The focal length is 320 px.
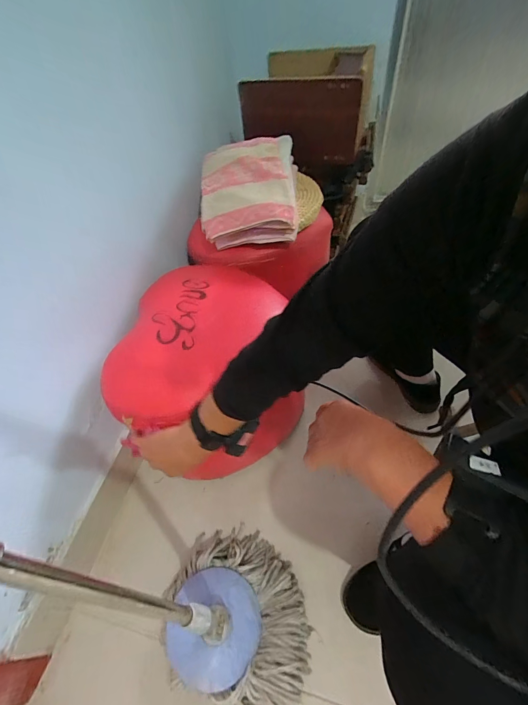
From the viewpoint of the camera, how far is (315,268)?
0.849 m

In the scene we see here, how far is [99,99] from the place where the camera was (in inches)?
14.53

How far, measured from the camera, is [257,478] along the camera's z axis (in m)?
0.742

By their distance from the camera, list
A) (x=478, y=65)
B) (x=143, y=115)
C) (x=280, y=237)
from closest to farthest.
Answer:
(x=143, y=115) < (x=280, y=237) < (x=478, y=65)

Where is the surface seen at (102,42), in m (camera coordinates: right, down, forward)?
(-0.138, -0.266, 0.268)

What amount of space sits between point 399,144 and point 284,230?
880mm

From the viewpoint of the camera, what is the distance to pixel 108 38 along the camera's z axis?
0.845 feet

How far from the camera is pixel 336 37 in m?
0.738

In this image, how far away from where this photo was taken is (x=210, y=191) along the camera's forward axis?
69.8cm

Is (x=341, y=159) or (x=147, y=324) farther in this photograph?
(x=341, y=159)

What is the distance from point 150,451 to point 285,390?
25.7 cm

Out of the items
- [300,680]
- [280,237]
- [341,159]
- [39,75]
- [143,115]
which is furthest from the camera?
[341,159]

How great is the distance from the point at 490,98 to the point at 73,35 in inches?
69.35

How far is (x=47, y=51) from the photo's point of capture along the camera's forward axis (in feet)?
1.000

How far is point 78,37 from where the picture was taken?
270mm

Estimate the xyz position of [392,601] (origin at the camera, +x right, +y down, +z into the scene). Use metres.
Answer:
(0.223, 0.431, 0.558)

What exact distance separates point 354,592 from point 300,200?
0.828 metres

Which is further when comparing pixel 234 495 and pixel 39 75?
pixel 234 495

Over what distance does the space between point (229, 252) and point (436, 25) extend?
1007mm

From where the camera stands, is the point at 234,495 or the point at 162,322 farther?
the point at 234,495

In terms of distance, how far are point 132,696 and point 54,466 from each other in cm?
40.6

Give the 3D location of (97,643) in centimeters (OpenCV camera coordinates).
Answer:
(-29.6, 51.6, 56.8)

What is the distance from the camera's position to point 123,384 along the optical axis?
520 mm
